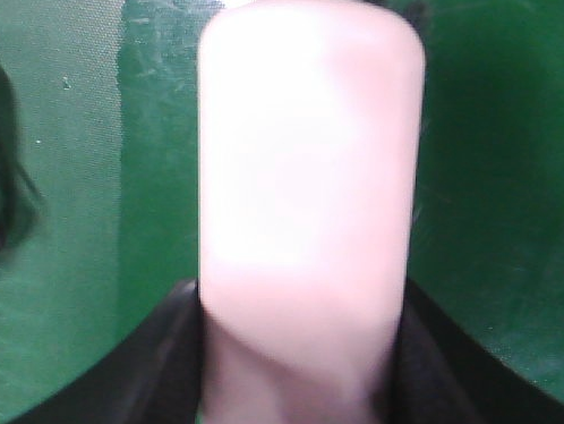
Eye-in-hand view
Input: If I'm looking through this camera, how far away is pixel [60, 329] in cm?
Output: From the viewpoint of this photo, pixel [60, 329] is 28 cm away.
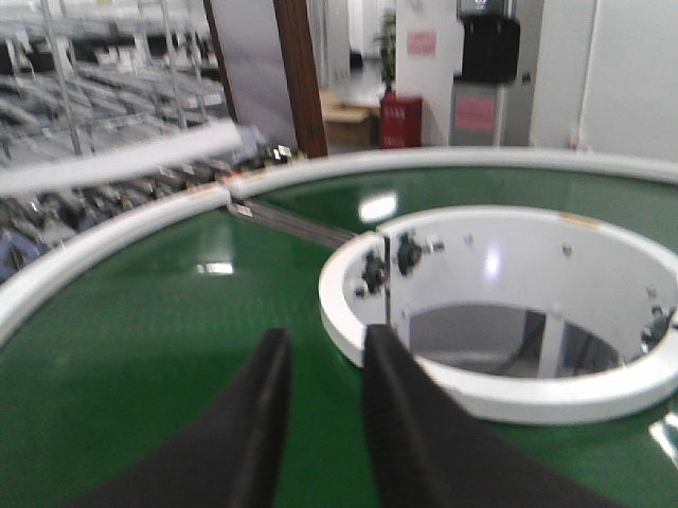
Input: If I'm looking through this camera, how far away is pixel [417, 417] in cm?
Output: From the viewpoint of this photo, pixel [417, 417] is 8 cm away.
